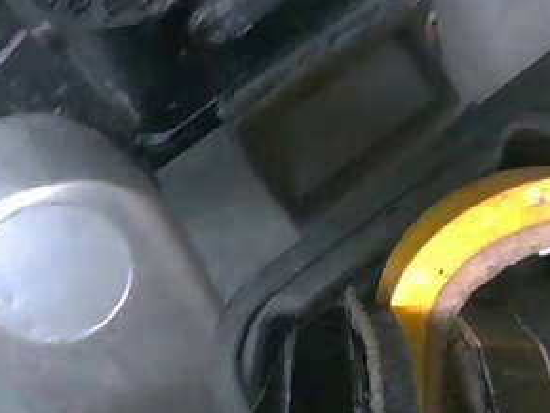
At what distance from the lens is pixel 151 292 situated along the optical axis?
0.29 meters

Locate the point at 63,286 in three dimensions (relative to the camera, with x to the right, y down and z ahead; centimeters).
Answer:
(-7.5, 2.9, 27.7)

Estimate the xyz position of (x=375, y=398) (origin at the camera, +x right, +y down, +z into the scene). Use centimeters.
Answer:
(1.0, 1.9, 7.1)

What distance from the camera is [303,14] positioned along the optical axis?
10.27 inches

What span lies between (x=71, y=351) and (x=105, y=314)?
1.9 cm

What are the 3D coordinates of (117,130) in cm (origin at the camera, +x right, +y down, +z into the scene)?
(-5.6, -2.7, 27.6)

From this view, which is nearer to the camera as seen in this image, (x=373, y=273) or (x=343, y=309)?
(x=343, y=309)

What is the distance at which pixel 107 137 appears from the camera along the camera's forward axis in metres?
0.28

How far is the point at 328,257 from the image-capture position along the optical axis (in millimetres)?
112

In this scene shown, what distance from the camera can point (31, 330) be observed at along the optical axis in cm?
27.9

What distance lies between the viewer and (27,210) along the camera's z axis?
265 mm

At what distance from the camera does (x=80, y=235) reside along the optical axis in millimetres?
272

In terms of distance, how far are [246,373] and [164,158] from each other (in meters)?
0.19

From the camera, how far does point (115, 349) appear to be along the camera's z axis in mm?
295

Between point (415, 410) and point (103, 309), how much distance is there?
0.23m

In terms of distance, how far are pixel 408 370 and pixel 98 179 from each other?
212 millimetres

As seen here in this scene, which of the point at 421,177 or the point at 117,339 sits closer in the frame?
the point at 421,177

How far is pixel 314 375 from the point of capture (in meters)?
0.07

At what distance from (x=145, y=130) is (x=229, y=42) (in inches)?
1.75

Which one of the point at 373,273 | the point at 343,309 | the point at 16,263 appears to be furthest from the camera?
the point at 16,263

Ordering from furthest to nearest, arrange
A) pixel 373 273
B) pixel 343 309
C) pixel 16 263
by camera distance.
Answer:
1. pixel 16 263
2. pixel 373 273
3. pixel 343 309

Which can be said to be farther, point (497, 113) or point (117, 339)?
point (117, 339)
